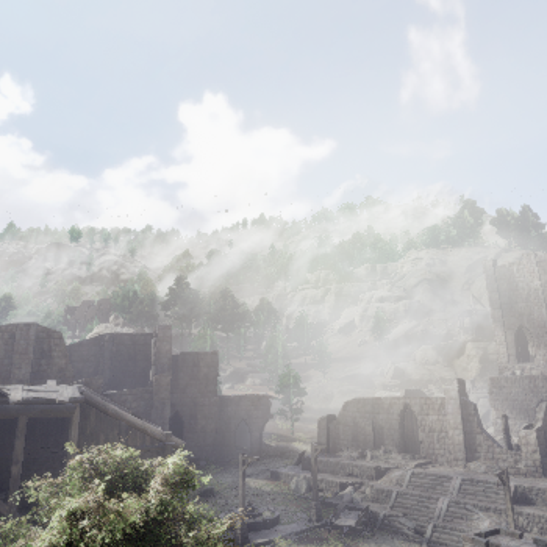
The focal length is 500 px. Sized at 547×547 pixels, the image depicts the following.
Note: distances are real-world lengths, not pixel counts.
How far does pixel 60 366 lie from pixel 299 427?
3794 centimetres

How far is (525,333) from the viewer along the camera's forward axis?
62255 mm

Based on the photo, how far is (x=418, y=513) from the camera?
35596mm

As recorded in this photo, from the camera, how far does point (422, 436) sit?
43.1 metres

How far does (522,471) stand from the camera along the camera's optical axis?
121 ft

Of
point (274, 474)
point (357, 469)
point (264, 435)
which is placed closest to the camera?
point (357, 469)

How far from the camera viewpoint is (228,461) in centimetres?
5357

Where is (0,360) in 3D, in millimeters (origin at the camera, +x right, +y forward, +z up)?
(-19814, 38719, -5974)

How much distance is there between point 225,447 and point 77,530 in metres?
46.3

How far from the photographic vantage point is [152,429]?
29372 millimetres

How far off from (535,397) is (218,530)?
48548mm

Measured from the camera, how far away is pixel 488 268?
59.9 metres

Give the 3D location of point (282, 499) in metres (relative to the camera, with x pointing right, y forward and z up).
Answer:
(0.80, 41.92, -17.06)

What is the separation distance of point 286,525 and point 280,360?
4607cm

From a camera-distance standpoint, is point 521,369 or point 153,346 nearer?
point 153,346

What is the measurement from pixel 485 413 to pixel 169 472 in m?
59.6

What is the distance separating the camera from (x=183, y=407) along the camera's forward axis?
5380 centimetres

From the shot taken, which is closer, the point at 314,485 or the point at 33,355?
the point at 314,485

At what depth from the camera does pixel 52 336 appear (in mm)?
39717

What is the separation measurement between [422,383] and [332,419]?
3652 centimetres

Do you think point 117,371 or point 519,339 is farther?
point 519,339

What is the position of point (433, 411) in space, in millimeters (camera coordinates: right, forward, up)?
(13168, 42496, -10931)

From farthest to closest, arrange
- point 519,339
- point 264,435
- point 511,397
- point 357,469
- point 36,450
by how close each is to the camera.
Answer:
1. point 264,435
2. point 519,339
3. point 511,397
4. point 357,469
5. point 36,450
